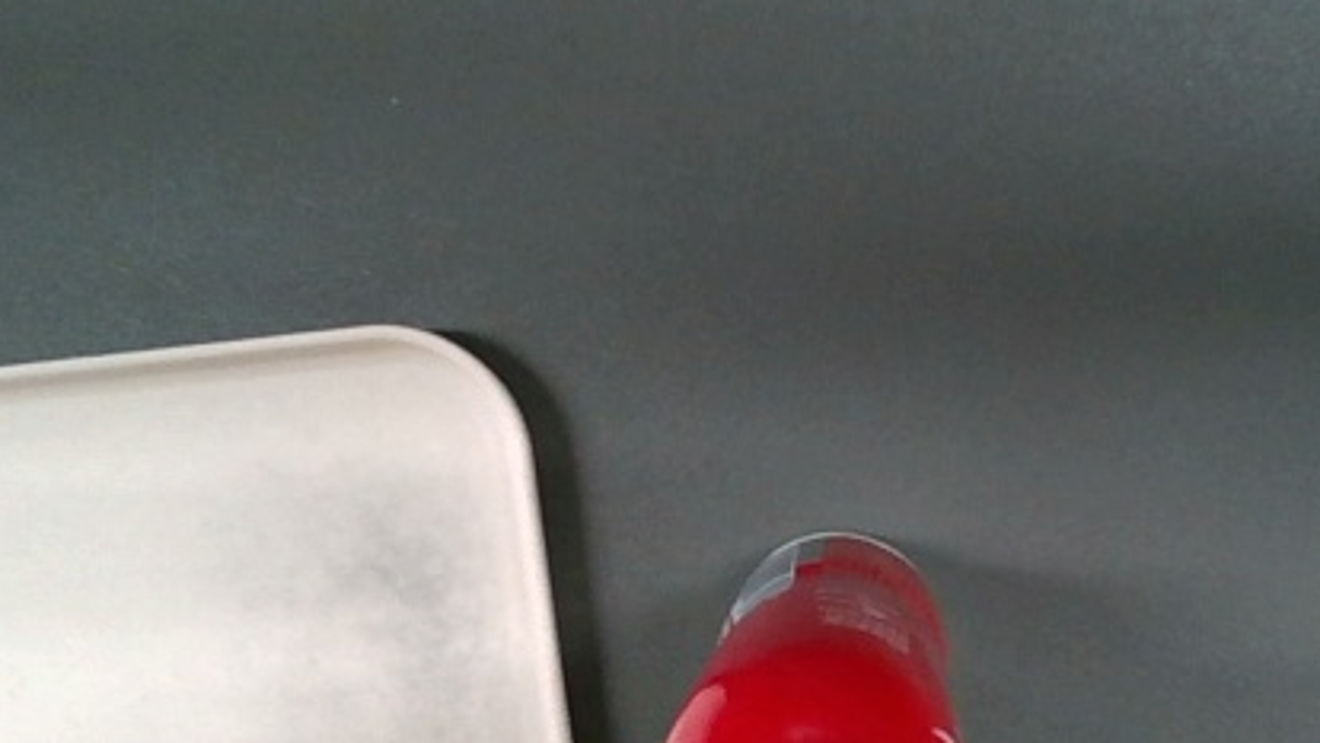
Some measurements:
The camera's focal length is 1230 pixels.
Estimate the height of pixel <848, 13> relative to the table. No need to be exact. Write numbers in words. zero millimetres
